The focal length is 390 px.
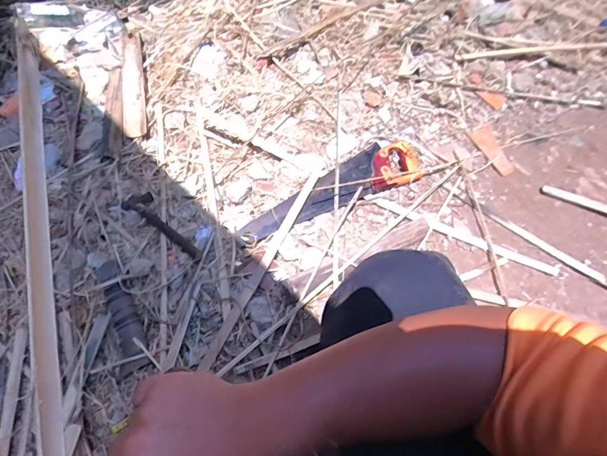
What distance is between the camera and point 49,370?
13.16 inches

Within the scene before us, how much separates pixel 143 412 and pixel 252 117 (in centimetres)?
85.3

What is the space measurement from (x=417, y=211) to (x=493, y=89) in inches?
21.56

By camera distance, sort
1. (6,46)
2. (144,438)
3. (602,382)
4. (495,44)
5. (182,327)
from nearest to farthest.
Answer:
(602,382) < (144,438) < (182,327) < (6,46) < (495,44)

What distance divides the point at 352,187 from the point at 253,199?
239 millimetres

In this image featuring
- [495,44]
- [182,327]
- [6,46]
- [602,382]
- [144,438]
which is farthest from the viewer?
[495,44]

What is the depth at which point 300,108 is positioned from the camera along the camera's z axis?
3.409ft

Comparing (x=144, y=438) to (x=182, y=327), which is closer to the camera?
(x=144, y=438)

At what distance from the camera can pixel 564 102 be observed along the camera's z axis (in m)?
1.205

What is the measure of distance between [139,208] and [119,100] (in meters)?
0.338

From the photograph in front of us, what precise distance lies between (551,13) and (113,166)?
1.552 metres

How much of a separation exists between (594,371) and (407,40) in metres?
1.148

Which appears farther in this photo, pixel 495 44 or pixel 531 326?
pixel 495 44

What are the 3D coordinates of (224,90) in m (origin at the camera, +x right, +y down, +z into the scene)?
(-0.221, -0.382, 1.074)

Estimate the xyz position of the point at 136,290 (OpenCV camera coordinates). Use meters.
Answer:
(-0.354, 0.131, 0.817)

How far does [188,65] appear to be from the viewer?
110.6cm

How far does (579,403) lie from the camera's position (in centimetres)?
24.0

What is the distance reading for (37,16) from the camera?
1152mm

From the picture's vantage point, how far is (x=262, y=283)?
2.690 feet

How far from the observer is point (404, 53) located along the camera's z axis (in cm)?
114.5

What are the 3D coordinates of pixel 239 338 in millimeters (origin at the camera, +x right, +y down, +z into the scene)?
(-125, 217, 760)

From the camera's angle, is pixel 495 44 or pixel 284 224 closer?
pixel 284 224

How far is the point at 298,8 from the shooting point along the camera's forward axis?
1294mm
